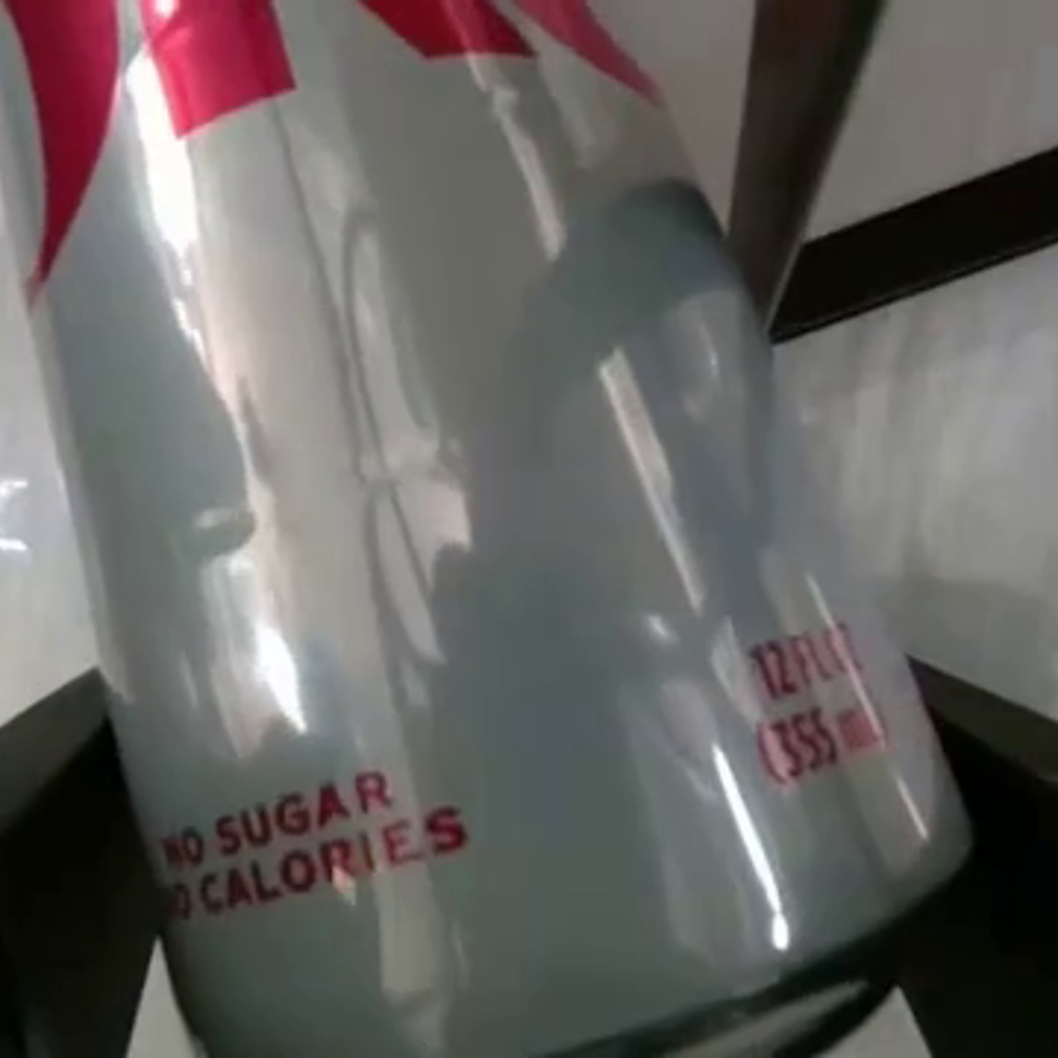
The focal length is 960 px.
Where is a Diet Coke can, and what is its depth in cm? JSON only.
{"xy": [548, 803], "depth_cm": 5.8}
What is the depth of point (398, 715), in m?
0.060
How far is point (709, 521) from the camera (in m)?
0.063
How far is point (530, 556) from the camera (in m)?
0.060
